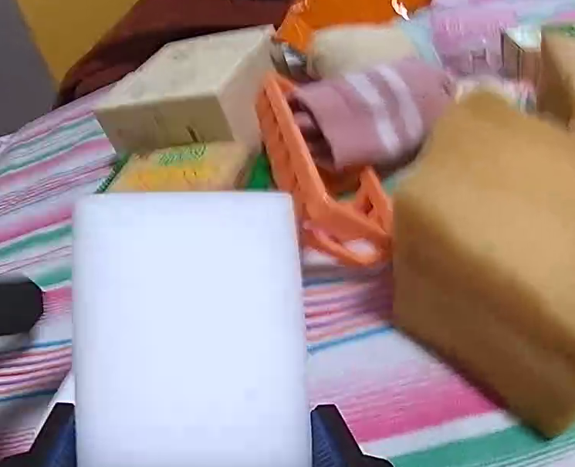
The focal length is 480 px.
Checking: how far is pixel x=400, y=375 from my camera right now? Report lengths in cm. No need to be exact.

15 cm

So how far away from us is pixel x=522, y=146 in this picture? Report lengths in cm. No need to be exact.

13 cm

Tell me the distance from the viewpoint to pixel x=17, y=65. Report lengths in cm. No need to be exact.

91 cm

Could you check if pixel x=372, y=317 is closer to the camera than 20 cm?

Yep

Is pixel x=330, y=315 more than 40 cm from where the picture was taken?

Nope

